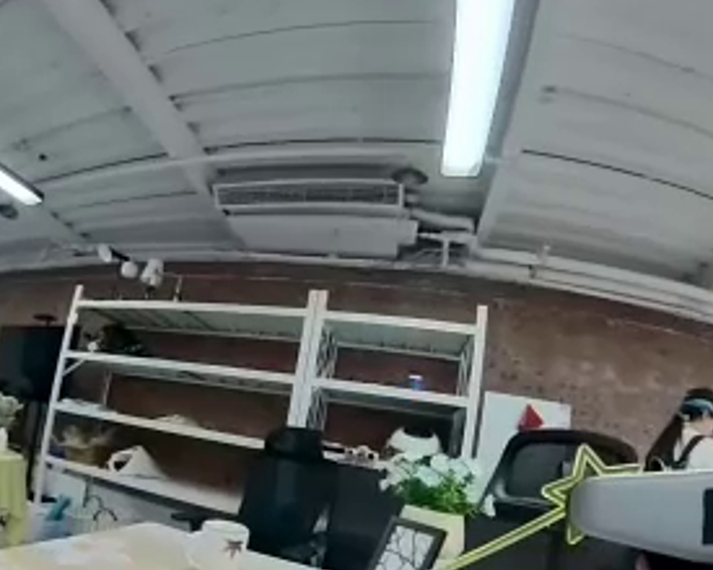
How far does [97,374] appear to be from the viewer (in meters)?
2.918

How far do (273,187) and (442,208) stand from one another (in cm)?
121.0

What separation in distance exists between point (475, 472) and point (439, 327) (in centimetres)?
173.9

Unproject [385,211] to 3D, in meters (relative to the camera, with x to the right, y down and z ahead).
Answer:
(0.188, -0.484, 2.707)

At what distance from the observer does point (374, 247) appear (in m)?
3.033

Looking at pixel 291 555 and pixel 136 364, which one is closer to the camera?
pixel 291 555

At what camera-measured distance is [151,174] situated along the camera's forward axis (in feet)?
9.540

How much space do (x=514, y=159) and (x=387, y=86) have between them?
75.7 cm

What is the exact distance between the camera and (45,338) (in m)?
2.814

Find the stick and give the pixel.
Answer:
[473, 558]

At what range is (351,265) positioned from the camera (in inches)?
123.94

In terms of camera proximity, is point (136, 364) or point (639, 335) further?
point (639, 335)

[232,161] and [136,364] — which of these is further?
[232,161]

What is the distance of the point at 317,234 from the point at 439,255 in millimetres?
908

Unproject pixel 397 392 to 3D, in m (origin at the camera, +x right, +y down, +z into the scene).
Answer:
(0.243, 0.586, 2.155)

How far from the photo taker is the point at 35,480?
2252 mm

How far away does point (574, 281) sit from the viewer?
278.4 cm

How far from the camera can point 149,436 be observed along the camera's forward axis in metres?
2.677
